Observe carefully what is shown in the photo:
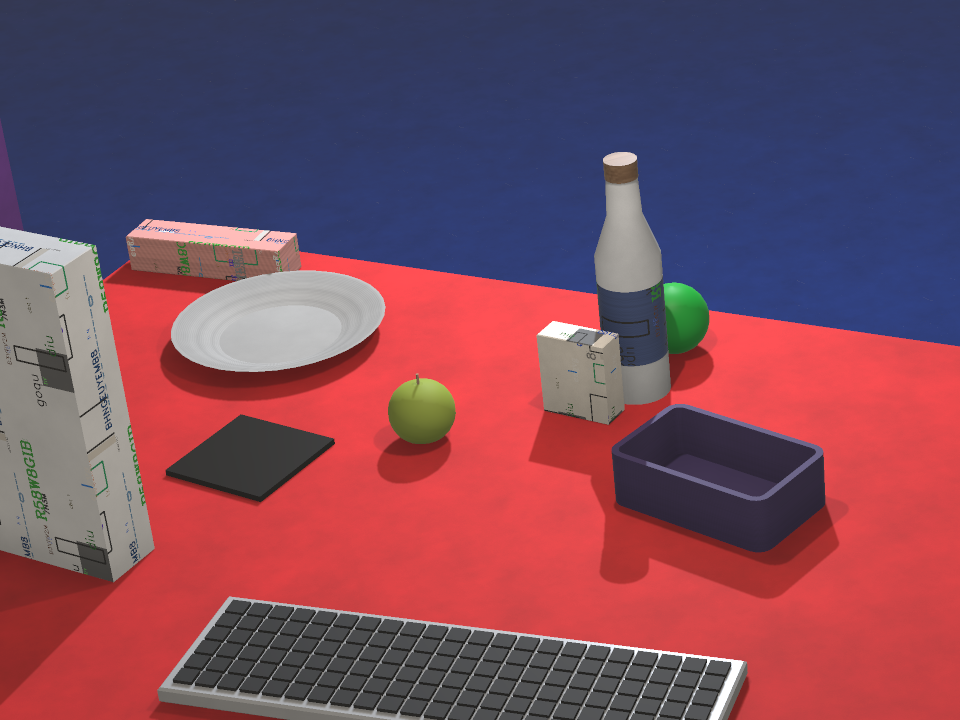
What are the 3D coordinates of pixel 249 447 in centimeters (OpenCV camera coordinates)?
(-20.9, 7.9, 221.7)

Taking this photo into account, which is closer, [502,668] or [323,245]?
[502,668]

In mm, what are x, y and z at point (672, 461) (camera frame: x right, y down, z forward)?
(167, 88, 2126)

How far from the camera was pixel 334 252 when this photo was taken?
405.0cm

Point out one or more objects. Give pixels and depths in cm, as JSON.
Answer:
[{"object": "box", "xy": [581, 372], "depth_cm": 218.6}]

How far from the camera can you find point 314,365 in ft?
7.73

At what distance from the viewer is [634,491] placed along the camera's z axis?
6.751ft

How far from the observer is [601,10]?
491.9 centimetres

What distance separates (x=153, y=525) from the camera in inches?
83.67

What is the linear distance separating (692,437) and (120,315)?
26.52 inches

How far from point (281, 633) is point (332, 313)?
57.3 cm

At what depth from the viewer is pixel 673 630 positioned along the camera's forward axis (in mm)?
1909

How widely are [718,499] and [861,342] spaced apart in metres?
0.36

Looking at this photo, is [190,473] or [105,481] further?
[190,473]

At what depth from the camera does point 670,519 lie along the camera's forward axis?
204.3 cm

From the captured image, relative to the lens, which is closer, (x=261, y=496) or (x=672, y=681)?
(x=672, y=681)

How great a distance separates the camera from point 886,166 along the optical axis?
4.13 meters

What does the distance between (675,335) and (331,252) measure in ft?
6.05
